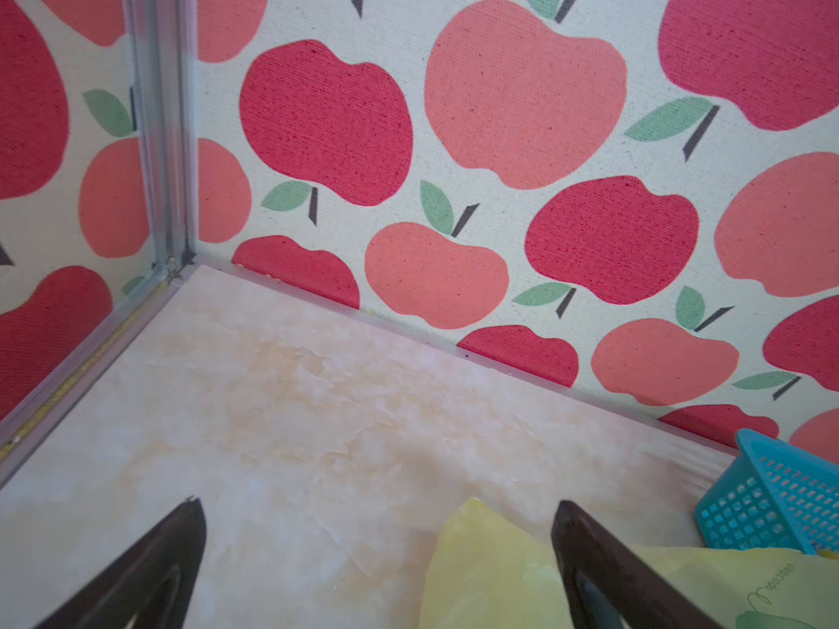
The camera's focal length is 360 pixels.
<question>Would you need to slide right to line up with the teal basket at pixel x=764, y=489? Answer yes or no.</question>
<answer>Yes</answer>
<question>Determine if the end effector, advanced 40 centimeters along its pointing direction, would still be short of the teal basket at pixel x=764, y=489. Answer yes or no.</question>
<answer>No</answer>
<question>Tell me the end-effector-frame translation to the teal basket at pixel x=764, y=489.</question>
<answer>35.6 centimeters right, then 19.7 centimeters down, then 16.4 centimeters forward</answer>
